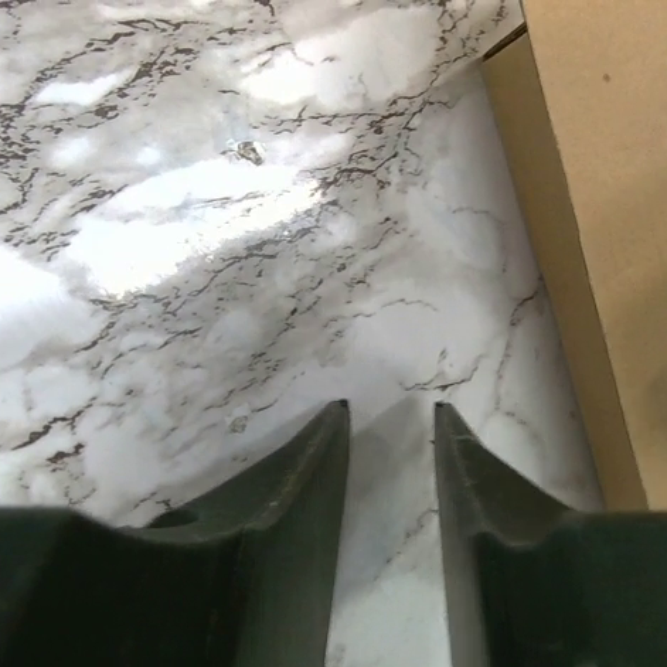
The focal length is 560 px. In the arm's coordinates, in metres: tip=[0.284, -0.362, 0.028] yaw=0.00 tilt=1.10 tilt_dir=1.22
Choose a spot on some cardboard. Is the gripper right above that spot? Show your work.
Cardboard: pixel (643, 113)
Spot straight below the gripper: (367, 416)
Error right in the image ≈ 0.044 m
Error up in the image ≈ 0.076 m
Image right, in the arm's axes = (cos(yaw), sin(yaw)) = (cos(0.00), sin(0.00)) = (1.000, 0.000)
Image up, in the arm's axes = (-sin(yaw), cos(yaw)) = (0.000, 1.000)
Move = error right × image right + error up × image up = 0.044 × (1.000, 0.000) + 0.076 × (0.000, 1.000) = (0.044, 0.076) m
Goal = tip + move = (0.284, -0.362) + (0.044, 0.076) = (0.328, -0.286) m
Distance to move = √(0.044² + 0.076²) = 0.088 m
Lined up (within 0.02 m)? 0.088 ≥ 0.02, so no
